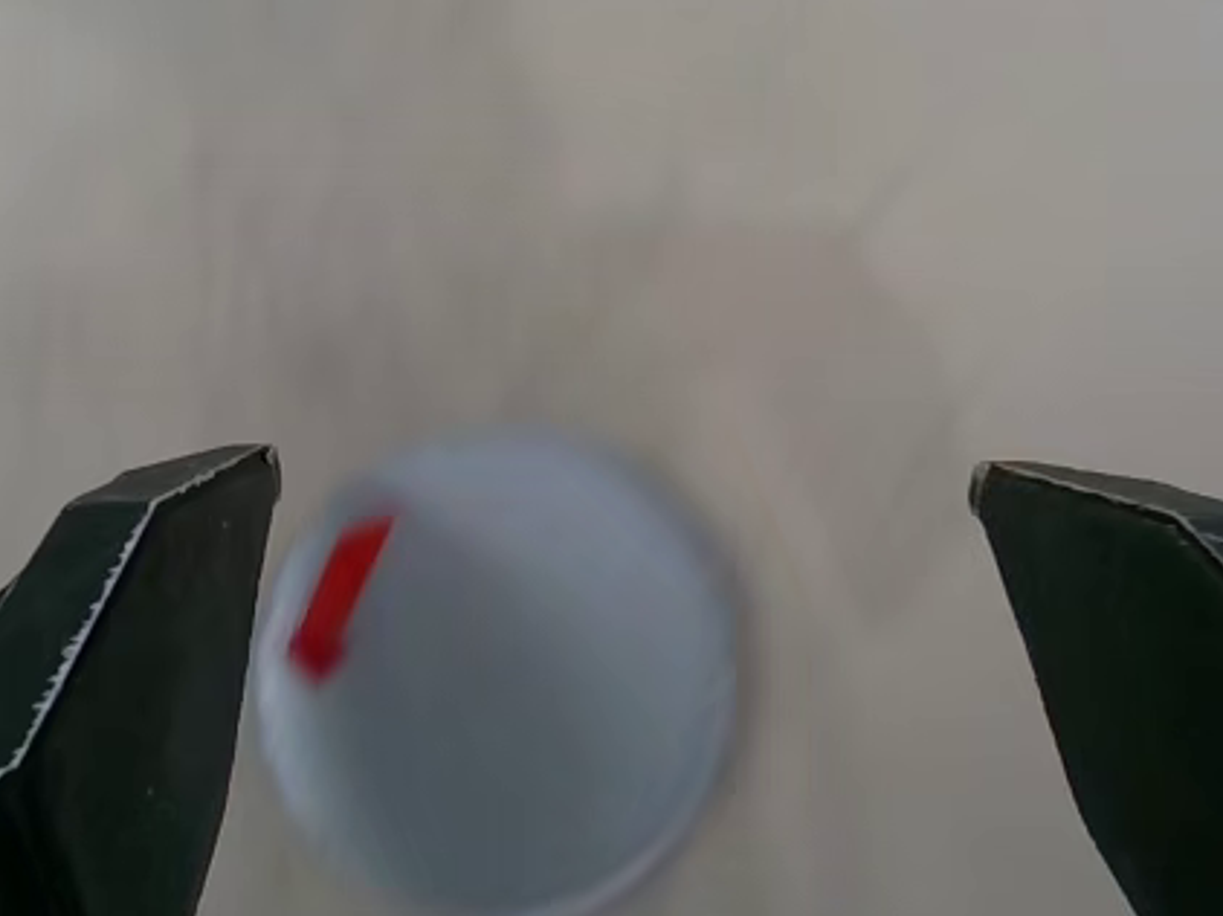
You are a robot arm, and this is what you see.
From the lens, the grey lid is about 12.2 centimetres away.
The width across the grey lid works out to 5.2 centimetres.
